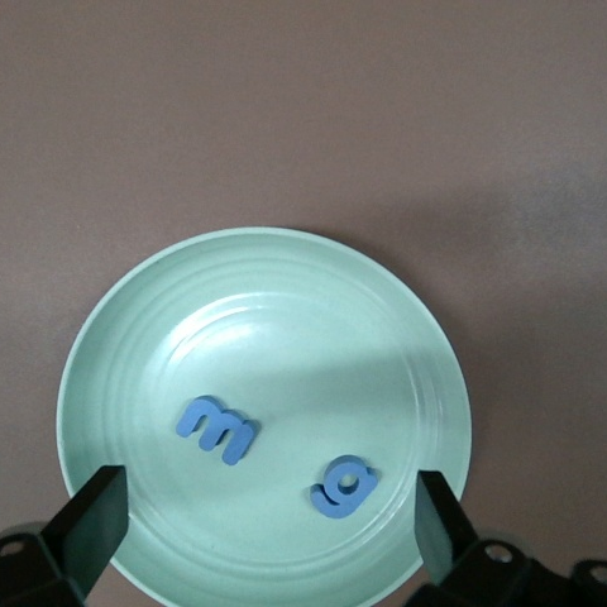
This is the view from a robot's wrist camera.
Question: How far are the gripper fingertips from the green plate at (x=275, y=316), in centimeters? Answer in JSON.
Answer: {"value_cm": 10.5}

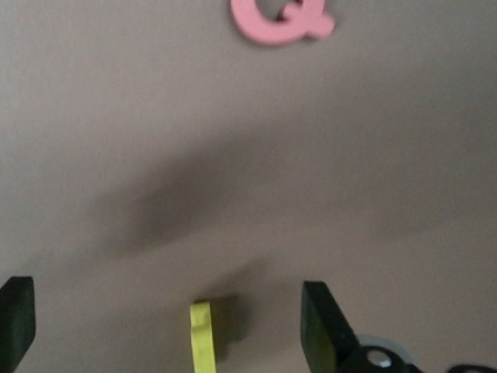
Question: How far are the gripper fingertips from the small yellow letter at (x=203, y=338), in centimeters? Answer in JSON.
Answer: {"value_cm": 2.7}

